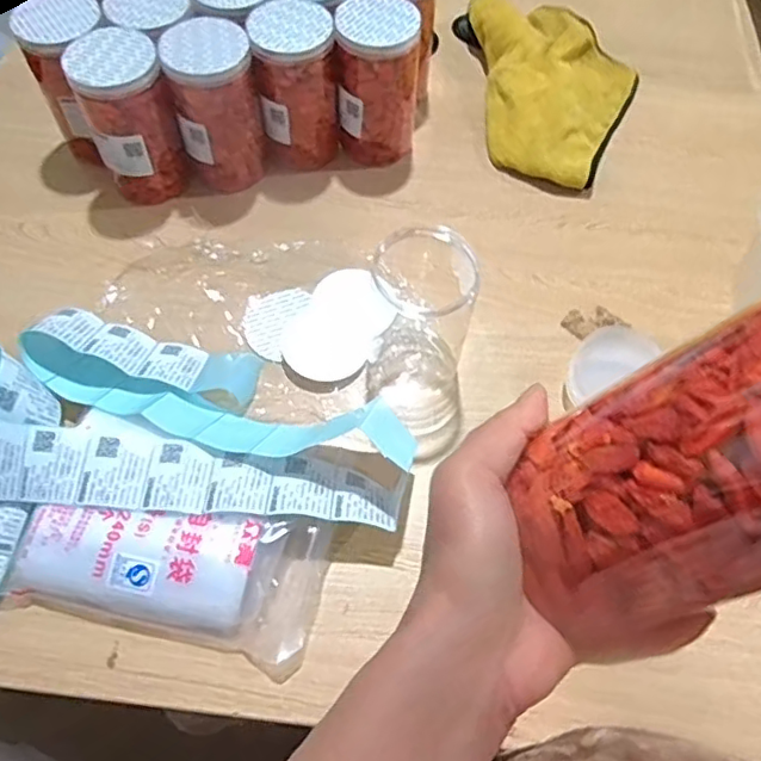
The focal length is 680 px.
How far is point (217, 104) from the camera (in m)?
0.650
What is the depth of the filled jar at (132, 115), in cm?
68.1
